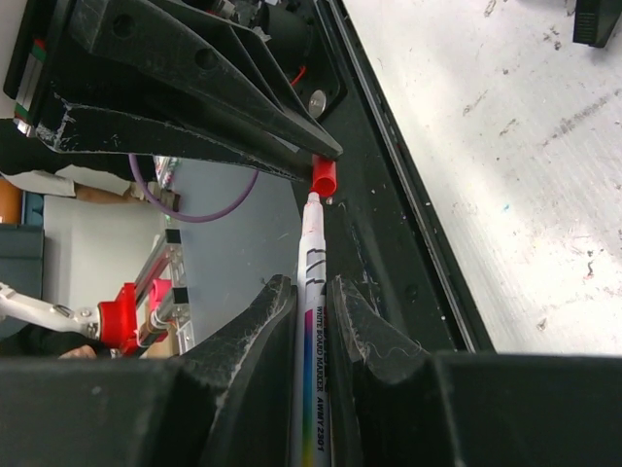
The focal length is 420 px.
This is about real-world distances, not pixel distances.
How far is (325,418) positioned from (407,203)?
0.883 ft

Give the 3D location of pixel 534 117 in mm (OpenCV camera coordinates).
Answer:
(142, -74, 264)

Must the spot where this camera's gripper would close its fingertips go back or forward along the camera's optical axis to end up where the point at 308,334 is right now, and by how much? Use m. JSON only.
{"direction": "back", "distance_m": 0.029}

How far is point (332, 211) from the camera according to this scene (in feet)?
1.404

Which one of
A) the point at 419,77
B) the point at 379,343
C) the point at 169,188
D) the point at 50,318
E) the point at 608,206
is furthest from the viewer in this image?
the point at 50,318

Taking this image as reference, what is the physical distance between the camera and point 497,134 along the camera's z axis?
0.935 ft

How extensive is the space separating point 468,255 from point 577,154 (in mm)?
95

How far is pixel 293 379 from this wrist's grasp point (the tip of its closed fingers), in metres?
0.044

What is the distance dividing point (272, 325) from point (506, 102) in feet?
0.843

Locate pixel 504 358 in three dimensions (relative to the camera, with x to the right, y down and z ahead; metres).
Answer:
(0.015, 0.010, 0.032)

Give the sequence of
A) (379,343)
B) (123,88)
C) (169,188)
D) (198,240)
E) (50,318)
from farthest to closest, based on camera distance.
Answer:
(50,318) → (169,188) → (198,240) → (123,88) → (379,343)

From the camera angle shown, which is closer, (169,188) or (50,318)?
(169,188)

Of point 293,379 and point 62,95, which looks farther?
point 62,95

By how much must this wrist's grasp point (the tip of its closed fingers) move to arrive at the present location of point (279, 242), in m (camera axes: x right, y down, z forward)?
(-0.038, -0.007, 0.361)

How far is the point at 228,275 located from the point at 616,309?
0.496 m

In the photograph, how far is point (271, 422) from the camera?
71 millimetres

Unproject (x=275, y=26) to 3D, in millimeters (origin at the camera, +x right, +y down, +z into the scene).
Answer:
(-36, -211, 431)

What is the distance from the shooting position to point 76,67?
14.7 centimetres

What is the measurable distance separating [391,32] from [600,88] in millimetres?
196

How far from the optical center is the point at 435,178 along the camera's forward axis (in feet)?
1.071

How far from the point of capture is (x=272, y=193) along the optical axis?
532 mm

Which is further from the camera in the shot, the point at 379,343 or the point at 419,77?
the point at 419,77

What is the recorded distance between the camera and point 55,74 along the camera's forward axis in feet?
0.473

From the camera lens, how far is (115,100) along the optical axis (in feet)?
0.539

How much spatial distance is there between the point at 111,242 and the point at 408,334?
2375 mm

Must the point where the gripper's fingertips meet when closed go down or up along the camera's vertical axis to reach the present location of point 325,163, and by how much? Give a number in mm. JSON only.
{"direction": "up", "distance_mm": 52}

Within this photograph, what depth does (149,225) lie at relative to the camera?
2550 mm
